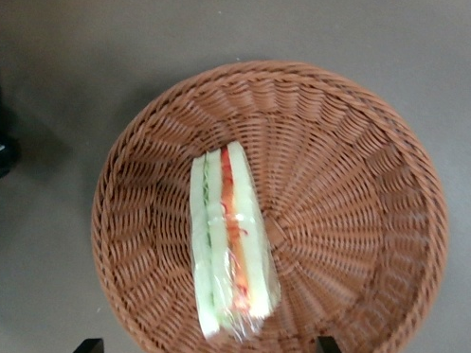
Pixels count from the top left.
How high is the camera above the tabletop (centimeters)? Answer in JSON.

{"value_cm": 34.4}

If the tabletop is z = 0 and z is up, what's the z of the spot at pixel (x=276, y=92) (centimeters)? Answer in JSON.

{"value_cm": 3.8}

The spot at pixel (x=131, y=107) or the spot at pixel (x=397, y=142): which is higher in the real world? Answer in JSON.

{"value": "spot at pixel (x=397, y=142)"}

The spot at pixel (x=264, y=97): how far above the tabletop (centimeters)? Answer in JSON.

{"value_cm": 3.2}

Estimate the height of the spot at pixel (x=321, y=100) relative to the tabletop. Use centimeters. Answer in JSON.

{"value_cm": 4.1}

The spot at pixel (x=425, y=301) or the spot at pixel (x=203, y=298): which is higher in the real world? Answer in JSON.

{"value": "spot at pixel (x=203, y=298)"}

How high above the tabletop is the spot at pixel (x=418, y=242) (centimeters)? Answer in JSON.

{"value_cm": 4.3}

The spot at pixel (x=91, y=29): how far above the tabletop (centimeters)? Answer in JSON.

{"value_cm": 0.0}

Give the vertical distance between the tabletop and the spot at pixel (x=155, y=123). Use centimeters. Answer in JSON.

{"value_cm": 4.9}

